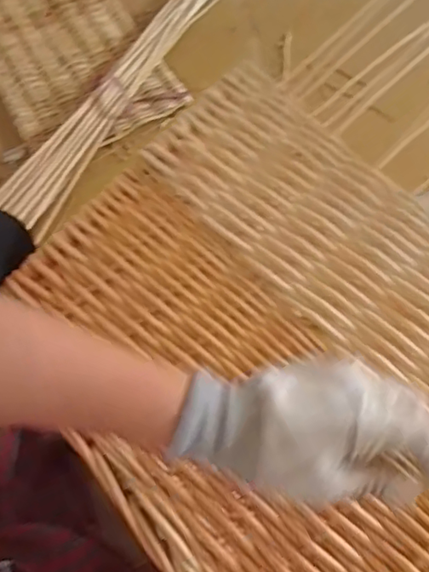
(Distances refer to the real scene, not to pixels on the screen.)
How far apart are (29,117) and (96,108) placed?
0.446 ft

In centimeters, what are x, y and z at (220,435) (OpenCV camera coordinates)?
(0.4, 9.0, 35.6)

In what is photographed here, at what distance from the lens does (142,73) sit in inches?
43.86

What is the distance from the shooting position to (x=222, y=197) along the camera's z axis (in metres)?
0.553

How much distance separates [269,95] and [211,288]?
22.1 cm

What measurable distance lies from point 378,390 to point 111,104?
34.41 inches

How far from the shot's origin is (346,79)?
747 millimetres

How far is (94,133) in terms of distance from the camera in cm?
105.6

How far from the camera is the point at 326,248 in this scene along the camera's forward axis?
514mm

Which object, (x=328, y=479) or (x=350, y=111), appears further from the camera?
(x=350, y=111)

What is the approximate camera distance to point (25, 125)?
108.3 centimetres

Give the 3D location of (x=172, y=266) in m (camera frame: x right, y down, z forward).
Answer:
(-0.040, -0.020, 0.550)

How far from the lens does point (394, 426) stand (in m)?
0.354

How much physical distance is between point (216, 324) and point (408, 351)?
16.9 cm

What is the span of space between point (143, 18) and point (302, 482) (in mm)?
1126

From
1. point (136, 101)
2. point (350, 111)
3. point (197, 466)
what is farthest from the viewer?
point (136, 101)

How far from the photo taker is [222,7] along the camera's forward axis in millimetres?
1190

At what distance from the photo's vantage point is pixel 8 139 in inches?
42.52

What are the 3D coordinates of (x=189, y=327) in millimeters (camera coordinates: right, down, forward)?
(-23, 37, 526)

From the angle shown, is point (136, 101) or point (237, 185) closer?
point (237, 185)

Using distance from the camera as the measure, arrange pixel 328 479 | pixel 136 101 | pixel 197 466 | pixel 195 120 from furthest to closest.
1. pixel 136 101
2. pixel 195 120
3. pixel 197 466
4. pixel 328 479

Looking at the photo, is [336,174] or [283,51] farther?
[283,51]
